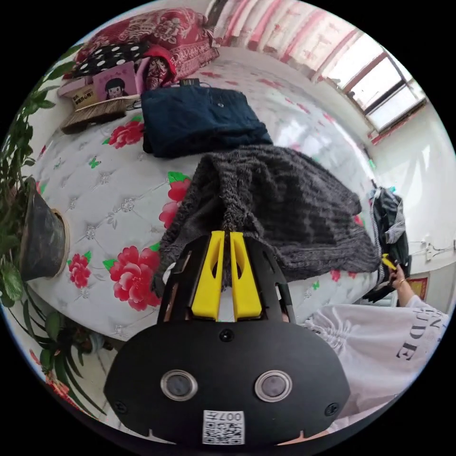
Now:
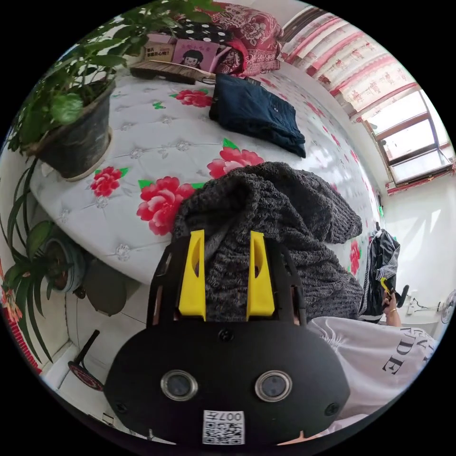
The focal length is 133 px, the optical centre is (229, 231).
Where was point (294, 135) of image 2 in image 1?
[251, 128]
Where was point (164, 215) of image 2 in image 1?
[137, 290]
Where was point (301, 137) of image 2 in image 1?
[261, 125]
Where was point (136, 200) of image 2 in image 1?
[109, 283]
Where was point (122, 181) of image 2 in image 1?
[91, 267]
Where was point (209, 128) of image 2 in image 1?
[149, 166]
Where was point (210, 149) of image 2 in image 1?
[157, 195]
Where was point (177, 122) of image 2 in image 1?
[116, 175]
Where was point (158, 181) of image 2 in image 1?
[119, 256]
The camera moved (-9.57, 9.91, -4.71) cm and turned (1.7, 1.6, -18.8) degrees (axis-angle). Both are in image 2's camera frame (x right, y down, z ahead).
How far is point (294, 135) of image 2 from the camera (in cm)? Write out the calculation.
In image 1: (251, 128)
Lens distortion: too large to triangulate
Depth ≈ 40.8 cm
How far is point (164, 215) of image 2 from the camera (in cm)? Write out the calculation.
In image 1: (137, 290)
Lens distortion: too large to triangulate
Depth ≈ 27.3 cm
